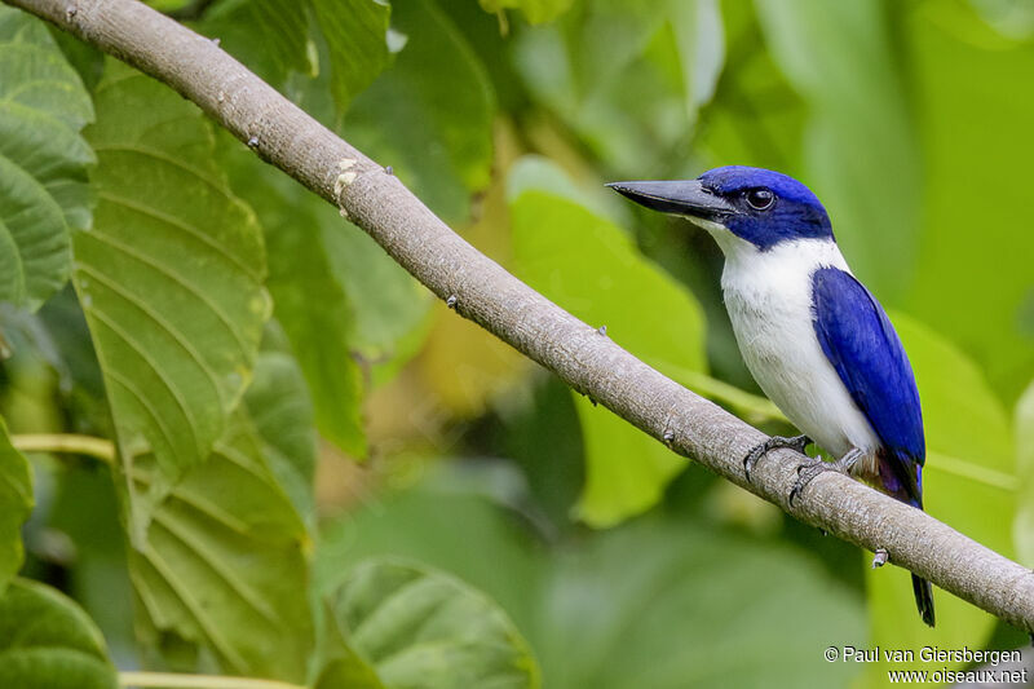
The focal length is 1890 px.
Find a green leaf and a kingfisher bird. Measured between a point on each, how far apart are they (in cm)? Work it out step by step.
Green leaf: at (167, 279), depth ≈ 60.8 cm
Kingfisher bird: at (809, 328), depth ≈ 60.9 cm
Difference in the image plane ≈ 20.8 cm
Depth difference = 60.9 − 60.8 = 0.1 cm
Straight-line distance = √(difference in the image plane² + depth difference²) = √(20.8² + 0.1²) = 20.8 cm
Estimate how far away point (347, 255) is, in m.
0.73
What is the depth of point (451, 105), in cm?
70.8
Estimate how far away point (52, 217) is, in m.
0.55
